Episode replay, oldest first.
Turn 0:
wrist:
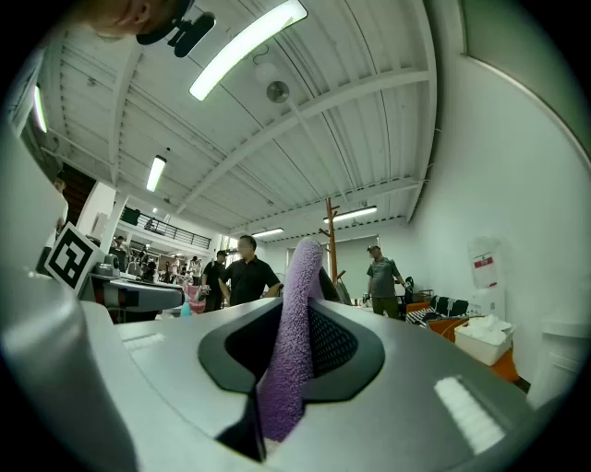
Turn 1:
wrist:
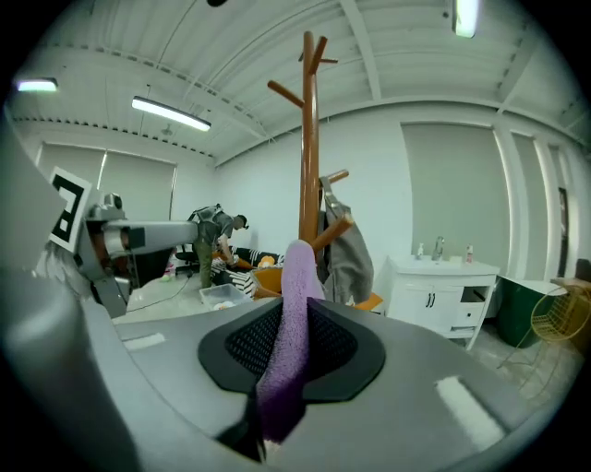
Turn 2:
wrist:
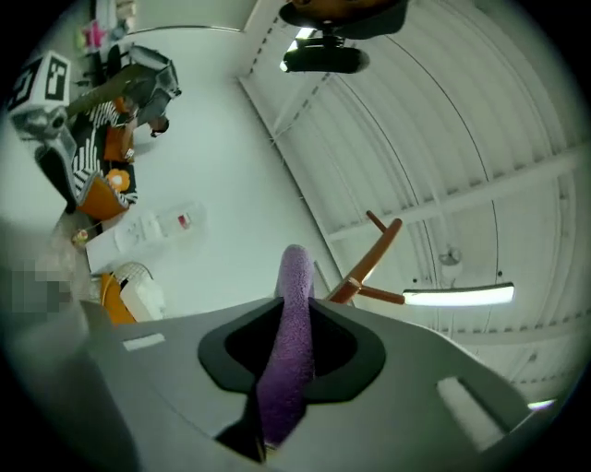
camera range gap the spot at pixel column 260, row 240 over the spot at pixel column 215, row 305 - 1.5 ft
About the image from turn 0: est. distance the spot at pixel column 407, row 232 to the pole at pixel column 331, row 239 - 13.1 ft
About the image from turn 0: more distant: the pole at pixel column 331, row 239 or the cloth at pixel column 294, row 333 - The pole
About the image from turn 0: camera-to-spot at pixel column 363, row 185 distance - 8.4 ft
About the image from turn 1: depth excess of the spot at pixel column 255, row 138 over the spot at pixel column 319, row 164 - 1.8 ft
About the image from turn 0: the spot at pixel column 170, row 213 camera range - 10.1 ft
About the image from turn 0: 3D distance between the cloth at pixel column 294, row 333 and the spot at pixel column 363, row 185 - 9.8 ft
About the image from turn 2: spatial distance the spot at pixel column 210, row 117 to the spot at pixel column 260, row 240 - 7.1 ft
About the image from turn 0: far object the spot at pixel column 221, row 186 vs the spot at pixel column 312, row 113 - The spot at pixel column 221, row 186
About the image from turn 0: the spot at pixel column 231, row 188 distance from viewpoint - 8.8 ft
